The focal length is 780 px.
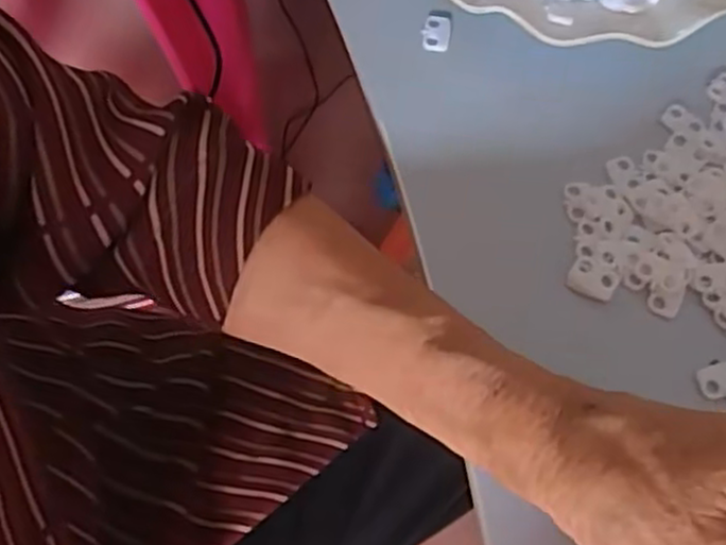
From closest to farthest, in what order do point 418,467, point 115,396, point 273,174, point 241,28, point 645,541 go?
point 645,541 < point 273,174 < point 115,396 < point 418,467 < point 241,28

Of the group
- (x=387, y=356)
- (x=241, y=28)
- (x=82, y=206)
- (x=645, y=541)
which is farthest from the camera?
(x=241, y=28)

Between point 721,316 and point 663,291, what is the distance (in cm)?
2.3

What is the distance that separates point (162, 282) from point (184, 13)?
0.597 m

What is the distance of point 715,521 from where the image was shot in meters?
0.191

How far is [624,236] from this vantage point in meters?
0.304

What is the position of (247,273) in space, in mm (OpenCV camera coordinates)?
(-41, 0, 286)

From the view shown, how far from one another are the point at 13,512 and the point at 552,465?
0.656 feet

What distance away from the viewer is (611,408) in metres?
0.216

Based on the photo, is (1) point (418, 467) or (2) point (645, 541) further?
(1) point (418, 467)

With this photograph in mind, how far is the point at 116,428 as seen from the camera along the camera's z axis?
16.23 inches

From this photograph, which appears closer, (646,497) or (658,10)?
(646,497)

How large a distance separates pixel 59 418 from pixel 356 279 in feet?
0.585

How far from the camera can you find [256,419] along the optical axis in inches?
17.60

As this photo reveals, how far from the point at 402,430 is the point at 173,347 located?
147mm

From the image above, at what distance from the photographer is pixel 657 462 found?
0.662 feet

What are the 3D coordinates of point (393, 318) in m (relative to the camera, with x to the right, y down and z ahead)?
(0.010, 0.015, 0.258)

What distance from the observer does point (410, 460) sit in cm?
49.2

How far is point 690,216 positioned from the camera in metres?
0.301

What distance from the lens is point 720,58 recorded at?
333mm

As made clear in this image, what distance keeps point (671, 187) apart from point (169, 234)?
0.199 m

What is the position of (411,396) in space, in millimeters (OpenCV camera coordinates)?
(16, 41, 260)

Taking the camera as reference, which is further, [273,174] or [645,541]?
[273,174]
